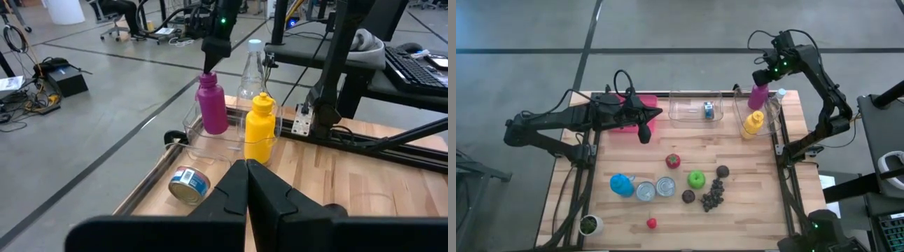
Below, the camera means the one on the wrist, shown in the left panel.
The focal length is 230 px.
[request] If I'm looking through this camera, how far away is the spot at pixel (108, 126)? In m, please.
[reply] 2.233 m.
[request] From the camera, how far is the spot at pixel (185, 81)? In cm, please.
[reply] 302.0 cm.
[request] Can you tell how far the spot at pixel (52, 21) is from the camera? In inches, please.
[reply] 215.8 in.
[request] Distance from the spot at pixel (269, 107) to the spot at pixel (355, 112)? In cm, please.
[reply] 59.3 cm.
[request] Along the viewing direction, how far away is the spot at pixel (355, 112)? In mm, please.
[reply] 926 mm.
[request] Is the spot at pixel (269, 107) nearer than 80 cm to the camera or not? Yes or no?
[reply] Yes.
